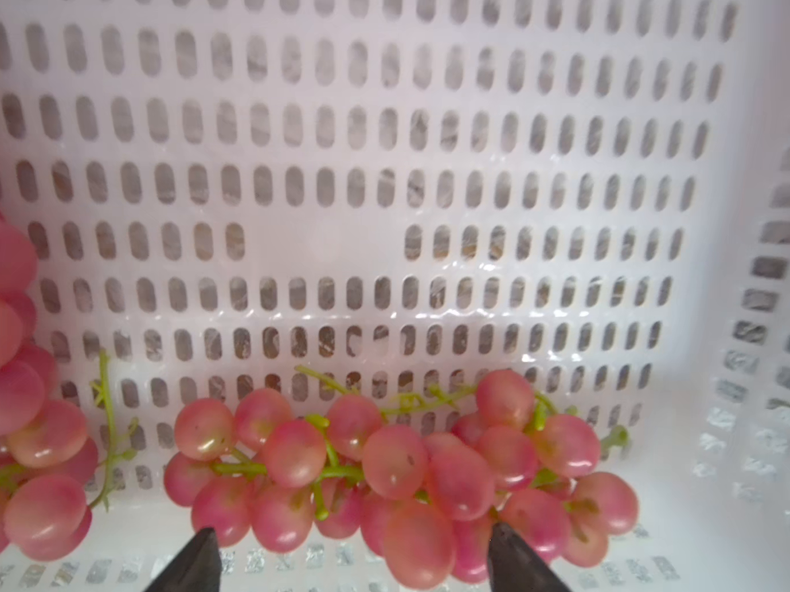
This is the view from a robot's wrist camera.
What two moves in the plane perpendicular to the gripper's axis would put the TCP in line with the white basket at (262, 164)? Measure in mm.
28 mm left, 76 mm up
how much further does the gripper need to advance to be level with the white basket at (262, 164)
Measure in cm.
Around 6.1 cm
